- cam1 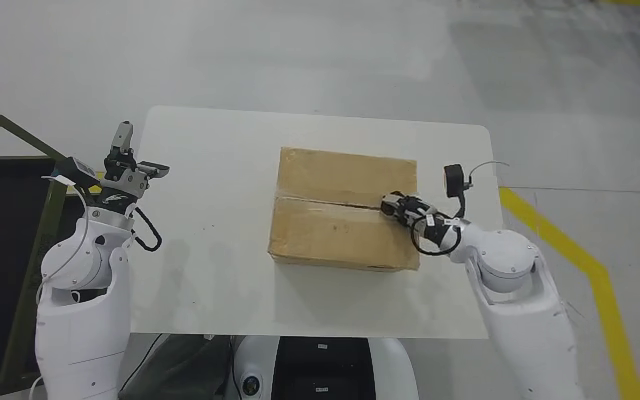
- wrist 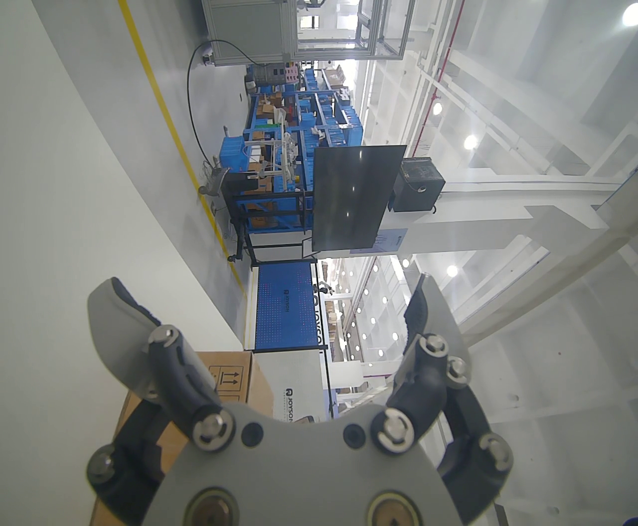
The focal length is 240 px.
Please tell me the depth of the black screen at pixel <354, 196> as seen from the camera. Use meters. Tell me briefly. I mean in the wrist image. Depth: 2.41 m.
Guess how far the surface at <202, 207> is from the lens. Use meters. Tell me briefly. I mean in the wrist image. The surface at <202, 207> sits about 2.13 m away.
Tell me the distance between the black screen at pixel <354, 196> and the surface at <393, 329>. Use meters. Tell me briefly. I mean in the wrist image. Approximately 4.16 m.
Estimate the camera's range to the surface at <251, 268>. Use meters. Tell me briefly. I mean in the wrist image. Around 4.00 m.
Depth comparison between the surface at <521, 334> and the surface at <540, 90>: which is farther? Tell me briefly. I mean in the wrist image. The surface at <521, 334> is farther.
